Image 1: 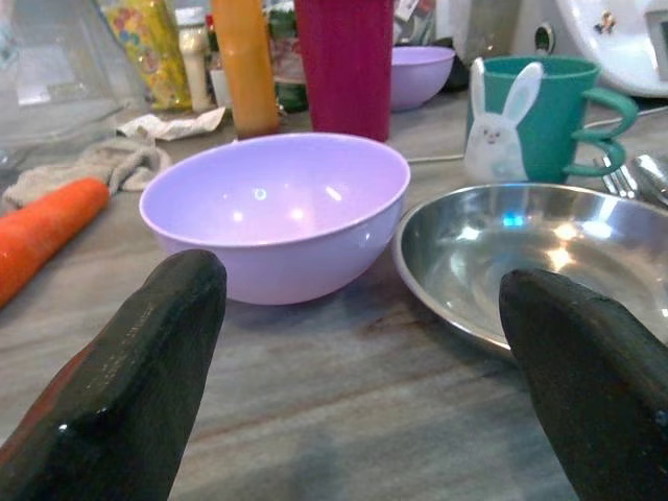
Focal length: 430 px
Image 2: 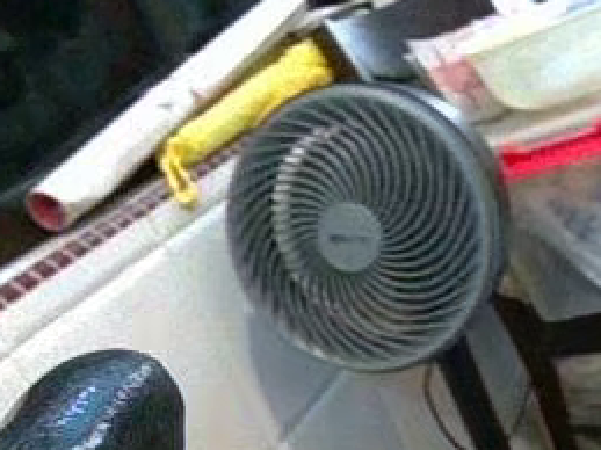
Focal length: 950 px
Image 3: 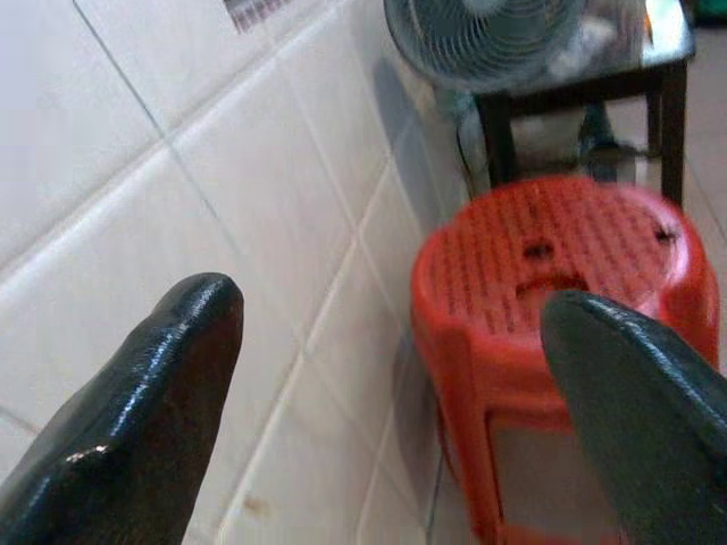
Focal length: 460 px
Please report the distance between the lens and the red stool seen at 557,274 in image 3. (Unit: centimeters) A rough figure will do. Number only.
46
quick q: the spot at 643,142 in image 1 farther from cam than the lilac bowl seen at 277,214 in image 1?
Yes
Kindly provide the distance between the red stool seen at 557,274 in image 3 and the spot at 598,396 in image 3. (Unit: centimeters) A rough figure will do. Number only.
40
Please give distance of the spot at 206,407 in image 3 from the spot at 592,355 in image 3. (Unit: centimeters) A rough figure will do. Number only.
7
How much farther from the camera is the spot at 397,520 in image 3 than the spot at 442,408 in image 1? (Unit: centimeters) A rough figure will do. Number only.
47
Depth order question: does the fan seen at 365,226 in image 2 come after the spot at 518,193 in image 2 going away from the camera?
No
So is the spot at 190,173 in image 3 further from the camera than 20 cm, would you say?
Yes
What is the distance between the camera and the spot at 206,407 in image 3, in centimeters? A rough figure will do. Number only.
8
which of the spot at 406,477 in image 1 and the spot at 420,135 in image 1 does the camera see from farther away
spot at 420,135 in image 1
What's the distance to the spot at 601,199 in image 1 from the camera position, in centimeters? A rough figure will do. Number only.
24
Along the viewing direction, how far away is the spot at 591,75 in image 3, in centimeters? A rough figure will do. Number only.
85
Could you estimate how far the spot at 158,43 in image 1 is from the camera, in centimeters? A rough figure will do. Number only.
57
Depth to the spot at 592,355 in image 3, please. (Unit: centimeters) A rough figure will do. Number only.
8
